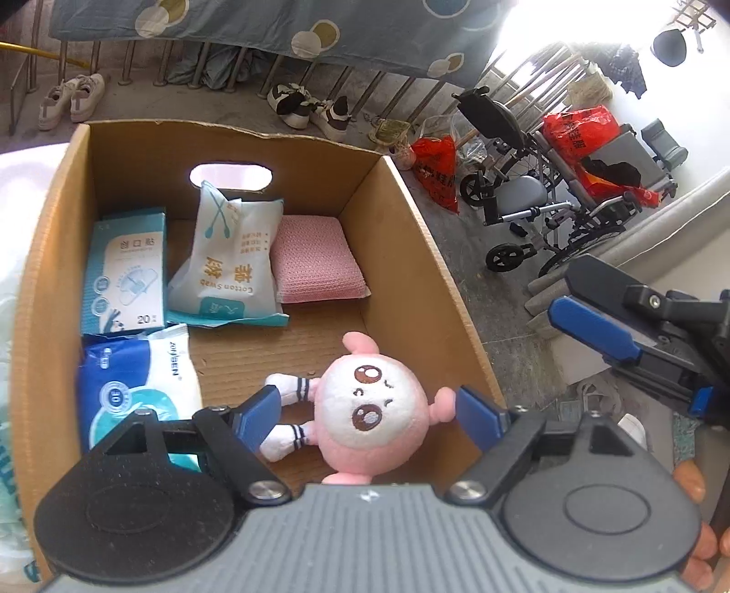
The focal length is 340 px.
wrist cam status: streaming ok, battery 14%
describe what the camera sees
A black and blue gripper is over an open cardboard box holding a plush toy, a pink cloth-like item and some packaged supplies, with shoes and wheeled mobility equipment on the floor behind.

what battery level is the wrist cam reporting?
The wrist cam is reporting 14% battery.

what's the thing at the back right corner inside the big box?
It's a pink, textured piece that looks like a folded cloth or towel.

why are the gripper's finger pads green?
They aren't green, the pads are blue.

depth from camera for the pink plush doll located at (374,411)
(in cm) Digits only.
22.2

